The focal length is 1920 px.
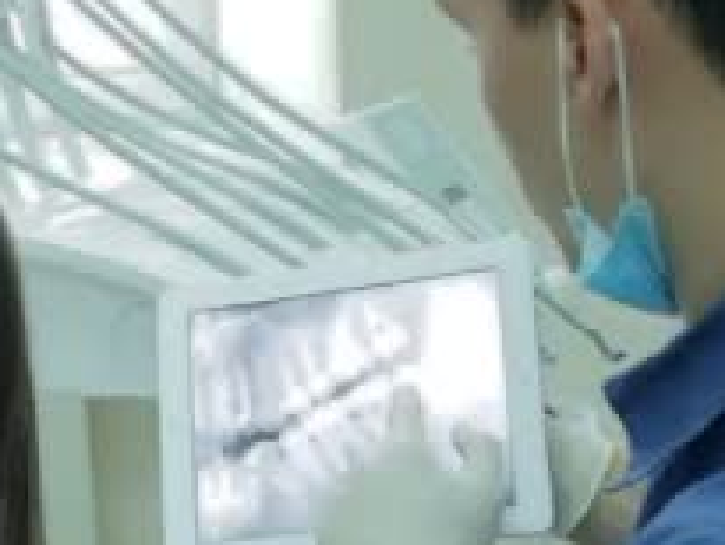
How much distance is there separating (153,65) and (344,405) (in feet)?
1.20

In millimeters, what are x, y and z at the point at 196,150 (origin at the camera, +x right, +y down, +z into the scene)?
(-125, -91, 1458)

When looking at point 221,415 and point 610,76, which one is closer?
point 610,76

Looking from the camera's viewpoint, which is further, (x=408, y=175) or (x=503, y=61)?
(x=408, y=175)

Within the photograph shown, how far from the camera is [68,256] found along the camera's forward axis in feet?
4.11

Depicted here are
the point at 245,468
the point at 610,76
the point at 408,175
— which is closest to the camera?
the point at 610,76

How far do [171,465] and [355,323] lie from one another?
0.47 ft

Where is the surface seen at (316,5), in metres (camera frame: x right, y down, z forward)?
(-0.06, -0.33, 2.43)

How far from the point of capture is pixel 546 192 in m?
1.02

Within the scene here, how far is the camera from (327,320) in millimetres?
1191

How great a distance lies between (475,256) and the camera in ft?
3.87

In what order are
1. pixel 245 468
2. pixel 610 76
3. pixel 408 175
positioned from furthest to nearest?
pixel 408 175, pixel 245 468, pixel 610 76

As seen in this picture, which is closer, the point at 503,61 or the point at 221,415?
the point at 503,61

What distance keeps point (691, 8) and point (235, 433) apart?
0.42 m

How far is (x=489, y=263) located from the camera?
1.17 metres

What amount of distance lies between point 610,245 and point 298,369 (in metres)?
0.27

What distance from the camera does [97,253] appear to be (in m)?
1.27

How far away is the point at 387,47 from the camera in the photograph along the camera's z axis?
226 centimetres

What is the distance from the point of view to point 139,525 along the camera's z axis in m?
2.52

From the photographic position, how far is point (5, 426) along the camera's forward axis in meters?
0.91

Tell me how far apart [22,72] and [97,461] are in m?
1.15

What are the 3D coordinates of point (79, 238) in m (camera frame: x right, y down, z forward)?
(-0.19, -0.02, 1.33)

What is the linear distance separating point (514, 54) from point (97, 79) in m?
0.60
